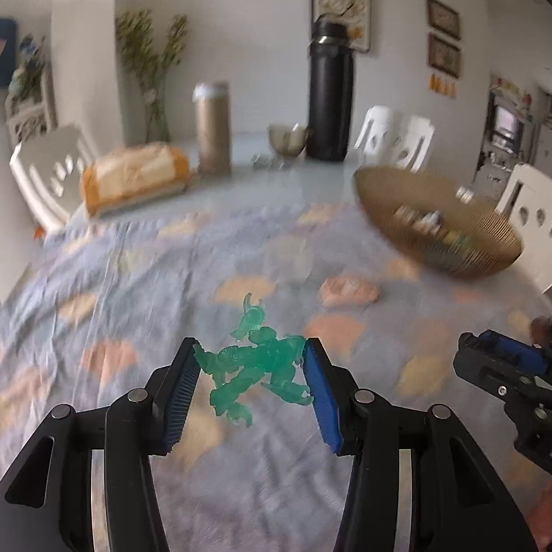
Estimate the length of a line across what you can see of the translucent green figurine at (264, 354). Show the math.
True size ~ 4.3 cm
Edge pixels: (206, 374), (305, 340)
Size in the image = sqrt((305 - 206)**2 + (374 - 340)**2) = 105 px
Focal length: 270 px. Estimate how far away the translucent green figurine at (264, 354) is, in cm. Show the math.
Distance from the camera = focal length * true size / size in the image = 270 * 4.3 / 105 = 11.1 cm
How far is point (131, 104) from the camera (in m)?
0.719
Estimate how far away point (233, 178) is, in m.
0.508
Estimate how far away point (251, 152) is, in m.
0.683
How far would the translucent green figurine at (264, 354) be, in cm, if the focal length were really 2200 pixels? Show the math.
Distance from the camera = focal length * true size / size in the image = 2200 * 4.3 / 105 = 90.1 cm
